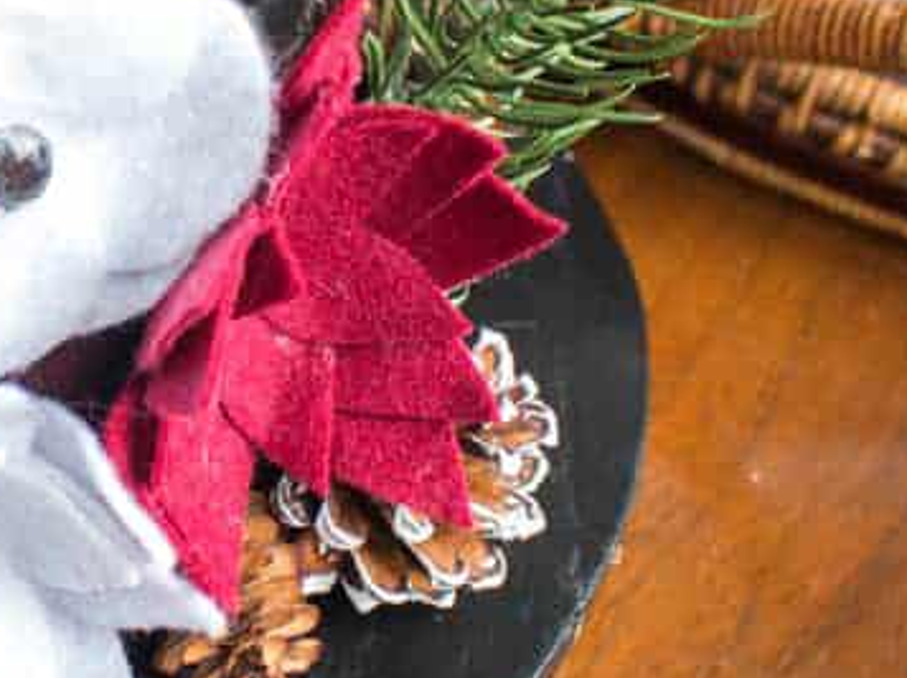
### which one is more distant the point at (209,476) or the point at (743,212)
the point at (743,212)

### At what distance from the camera does the red felt flower at (326,316) appear? Round it.
roughly 38 cm

### Straight-line distance, the red felt flower at (326,316) to the small pine cone at (430,544)? Round it.
roughly 3 cm

### depth of the small pine cone at (430,544)
Round it.
roughly 39 cm

### How far is the point at (750,488) from me, looking through this camera? Round it.
roughly 44 cm

